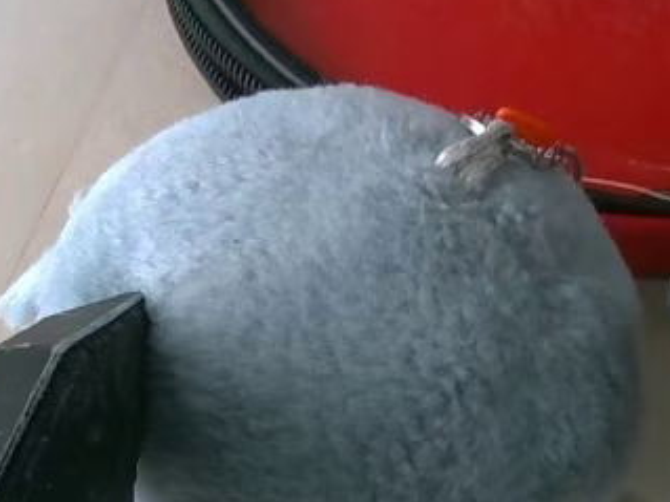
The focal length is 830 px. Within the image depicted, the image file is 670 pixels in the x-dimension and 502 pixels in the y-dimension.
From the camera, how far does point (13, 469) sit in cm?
6.1

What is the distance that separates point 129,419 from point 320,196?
0.03 m

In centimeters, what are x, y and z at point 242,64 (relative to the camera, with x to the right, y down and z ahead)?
(-1.6, -3.4, 15.1)

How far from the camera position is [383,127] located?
0.10 m

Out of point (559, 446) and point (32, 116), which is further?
point (32, 116)

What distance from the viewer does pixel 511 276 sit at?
0.09 metres

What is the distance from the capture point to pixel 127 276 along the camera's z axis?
92mm

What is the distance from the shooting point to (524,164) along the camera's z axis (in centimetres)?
9.3

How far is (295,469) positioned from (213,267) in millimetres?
23

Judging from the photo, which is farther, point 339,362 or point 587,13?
point 587,13

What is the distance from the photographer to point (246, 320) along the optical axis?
8.6 centimetres

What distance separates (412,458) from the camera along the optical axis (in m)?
0.08

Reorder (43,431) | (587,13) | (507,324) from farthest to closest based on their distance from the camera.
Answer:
(587,13)
(507,324)
(43,431)

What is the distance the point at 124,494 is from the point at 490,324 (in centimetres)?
4.0

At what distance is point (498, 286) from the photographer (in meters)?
0.09

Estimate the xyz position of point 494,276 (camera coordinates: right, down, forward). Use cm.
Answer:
(1.7, 0.3, 8.7)

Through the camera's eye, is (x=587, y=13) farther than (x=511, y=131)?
Yes

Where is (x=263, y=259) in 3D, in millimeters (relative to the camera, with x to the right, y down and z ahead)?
(-7, 1, 88)

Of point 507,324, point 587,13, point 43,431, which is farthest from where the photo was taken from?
point 587,13

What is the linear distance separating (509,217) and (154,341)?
0.04m

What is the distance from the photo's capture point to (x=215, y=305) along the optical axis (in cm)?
8.7
